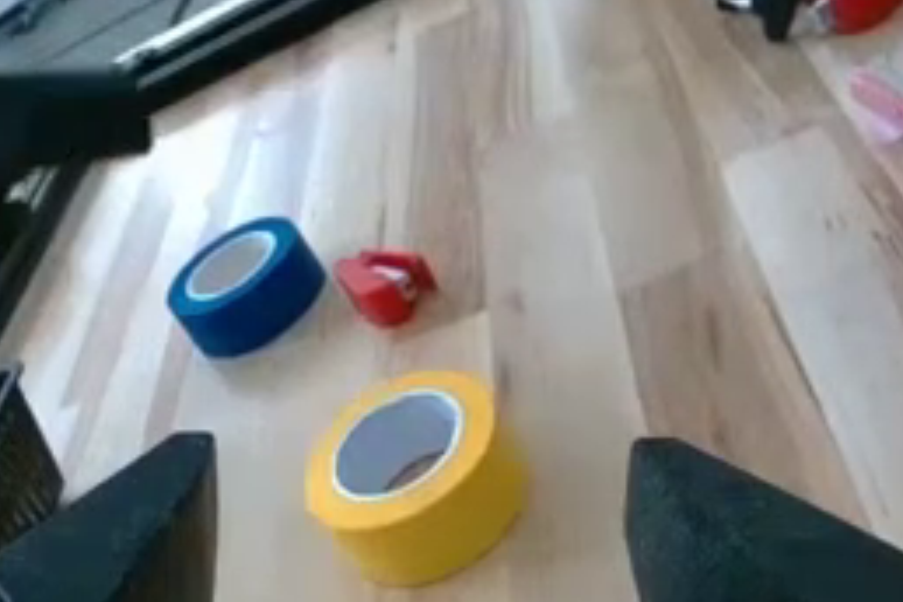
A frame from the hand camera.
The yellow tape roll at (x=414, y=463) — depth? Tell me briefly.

The range from the camera to the yellow tape roll at (x=414, y=463) is 32.0 centimetres.

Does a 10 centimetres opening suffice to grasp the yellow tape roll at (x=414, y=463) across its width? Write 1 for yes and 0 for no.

1

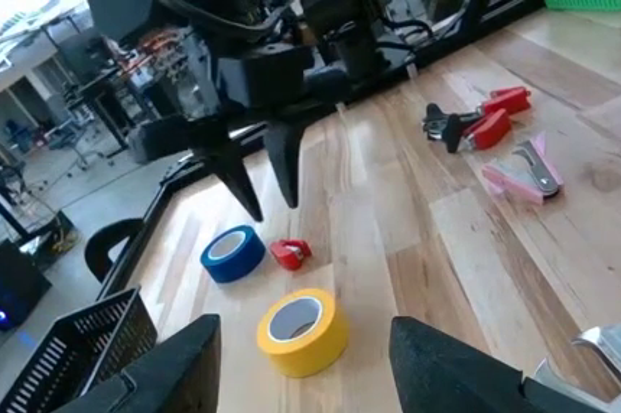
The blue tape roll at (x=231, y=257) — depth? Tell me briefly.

The range from the camera to the blue tape roll at (x=231, y=257) is 44.6 centimetres.

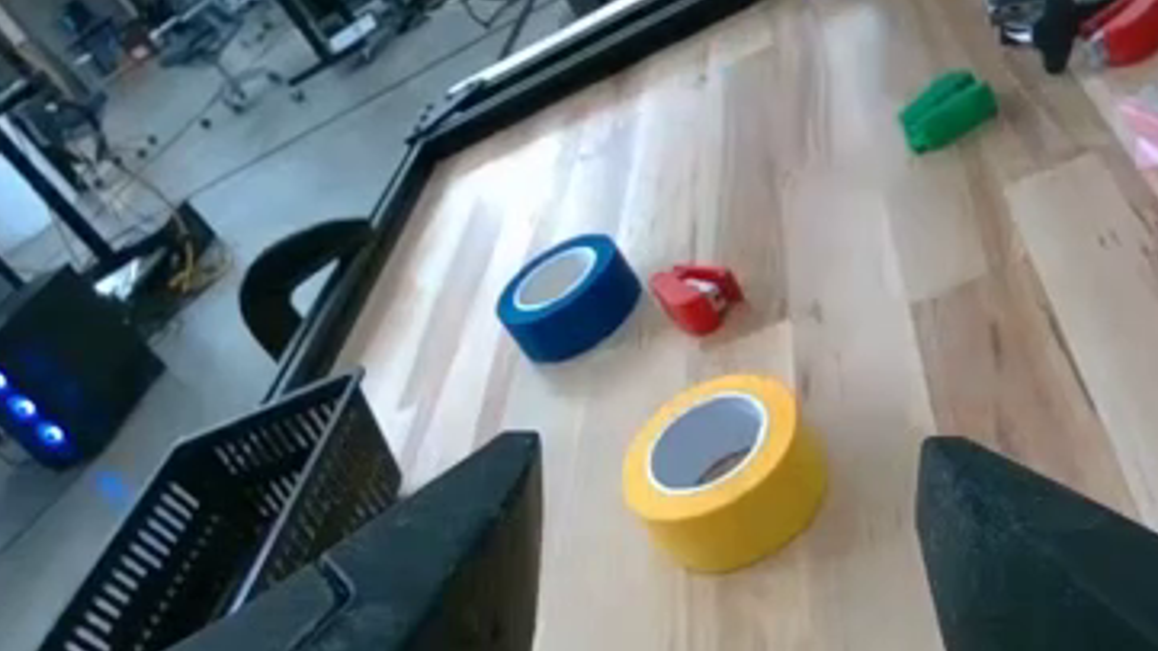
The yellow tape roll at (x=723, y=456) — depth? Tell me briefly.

The range from the camera to the yellow tape roll at (x=723, y=456) is 32.1 centimetres.

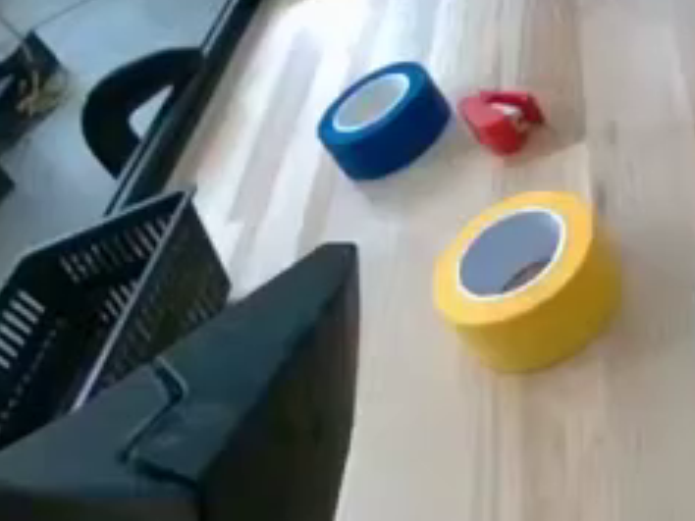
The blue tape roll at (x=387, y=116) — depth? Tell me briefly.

The range from the camera to the blue tape roll at (x=387, y=116) is 44.8 centimetres.

